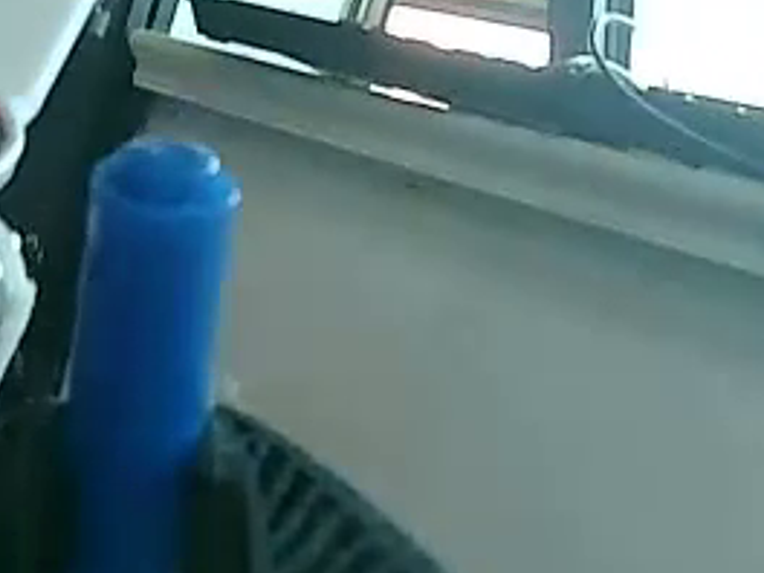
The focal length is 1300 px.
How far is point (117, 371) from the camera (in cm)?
11.8
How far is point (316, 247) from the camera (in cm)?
63.5
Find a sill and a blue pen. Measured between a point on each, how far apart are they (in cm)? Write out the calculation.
Sill: at (724, 218), depth ≈ 45.3 cm
Blue pen: at (137, 276), depth ≈ 11.5 cm
Offset in the image plane ≈ 18.6 cm
Depth offset = 45.3 - 11.5 = 33.8 cm
Straight-line distance = √(offset in the image plane² + depth offset²) = √(18.6² + 33.8²) = 38.6 cm
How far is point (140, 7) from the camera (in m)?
0.739
